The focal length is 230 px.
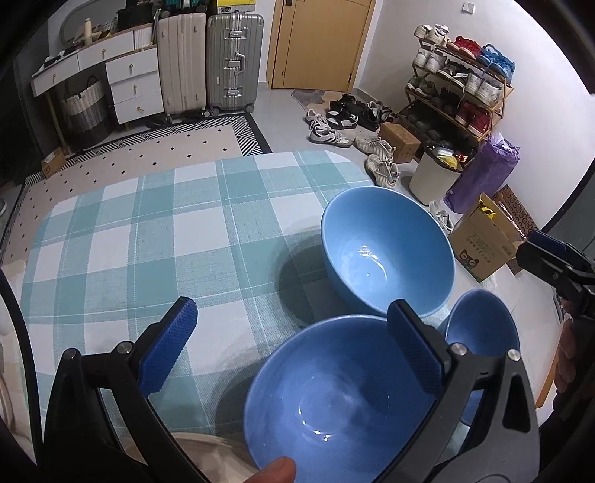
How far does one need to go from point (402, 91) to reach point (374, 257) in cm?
231.9

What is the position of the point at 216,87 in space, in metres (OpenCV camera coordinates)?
(-0.565, -1.096, 1.412)

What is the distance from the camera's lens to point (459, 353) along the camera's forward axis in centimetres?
5.7

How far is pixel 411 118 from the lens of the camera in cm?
153.2

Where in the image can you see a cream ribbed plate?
(208,451)

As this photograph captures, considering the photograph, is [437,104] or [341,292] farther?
[437,104]

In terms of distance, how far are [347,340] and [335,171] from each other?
374 mm

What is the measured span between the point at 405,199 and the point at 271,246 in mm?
216

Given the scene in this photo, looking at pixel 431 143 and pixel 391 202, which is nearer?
pixel 391 202

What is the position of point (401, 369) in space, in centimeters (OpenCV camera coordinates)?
(12.1, 15.1, 19.5)

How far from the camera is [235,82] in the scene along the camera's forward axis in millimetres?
1439

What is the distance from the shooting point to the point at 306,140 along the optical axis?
1526 millimetres

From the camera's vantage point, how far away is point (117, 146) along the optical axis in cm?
126.6

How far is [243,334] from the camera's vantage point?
0.863ft

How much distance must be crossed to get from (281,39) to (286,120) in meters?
1.02

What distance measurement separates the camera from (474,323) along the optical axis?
0.24m

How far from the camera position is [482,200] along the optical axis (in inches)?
36.39

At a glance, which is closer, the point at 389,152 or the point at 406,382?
the point at 406,382

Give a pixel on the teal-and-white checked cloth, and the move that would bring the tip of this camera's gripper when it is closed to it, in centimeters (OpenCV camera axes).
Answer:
[156,238], offset (-21.6, -2.4, 19.3)
